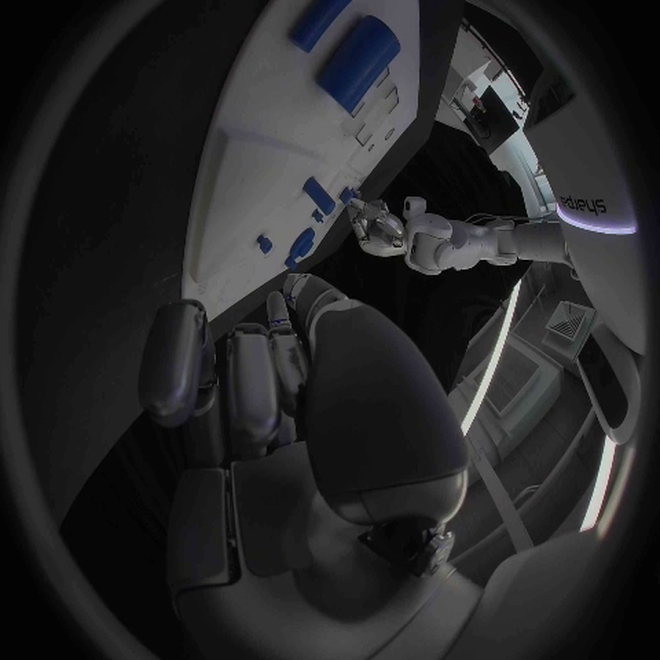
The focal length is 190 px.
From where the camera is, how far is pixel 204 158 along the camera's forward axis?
0.079 metres

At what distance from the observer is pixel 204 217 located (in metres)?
0.100

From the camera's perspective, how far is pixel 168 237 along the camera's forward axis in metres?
0.098

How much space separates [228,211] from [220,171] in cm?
3.2

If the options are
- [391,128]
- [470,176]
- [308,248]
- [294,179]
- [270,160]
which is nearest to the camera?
[270,160]

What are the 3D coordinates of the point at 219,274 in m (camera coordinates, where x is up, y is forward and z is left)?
(0.049, 0.184, 0.117)

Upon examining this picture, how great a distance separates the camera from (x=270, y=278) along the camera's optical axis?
0.350 meters

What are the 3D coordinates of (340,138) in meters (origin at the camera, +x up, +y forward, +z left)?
(0.175, 0.169, -0.018)

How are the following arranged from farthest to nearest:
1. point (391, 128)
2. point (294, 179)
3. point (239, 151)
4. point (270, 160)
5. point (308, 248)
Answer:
1. point (308, 248)
2. point (391, 128)
3. point (294, 179)
4. point (270, 160)
5. point (239, 151)

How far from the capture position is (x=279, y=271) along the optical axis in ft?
1.243

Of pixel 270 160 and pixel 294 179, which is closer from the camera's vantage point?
pixel 270 160

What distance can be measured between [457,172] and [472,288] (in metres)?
0.743

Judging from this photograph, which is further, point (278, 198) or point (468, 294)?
point (468, 294)

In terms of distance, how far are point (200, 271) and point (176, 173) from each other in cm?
6.8

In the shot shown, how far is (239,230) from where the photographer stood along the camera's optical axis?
0.142m

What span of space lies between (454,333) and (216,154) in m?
1.475

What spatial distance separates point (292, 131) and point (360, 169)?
226 millimetres

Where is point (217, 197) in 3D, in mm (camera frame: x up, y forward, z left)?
(67, 95, 68)

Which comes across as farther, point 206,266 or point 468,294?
point 468,294

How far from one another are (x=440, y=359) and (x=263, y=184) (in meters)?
1.394

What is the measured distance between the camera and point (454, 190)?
1.073 meters

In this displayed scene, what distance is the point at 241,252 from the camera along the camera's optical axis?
17.0 centimetres

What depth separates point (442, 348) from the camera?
1.165 meters
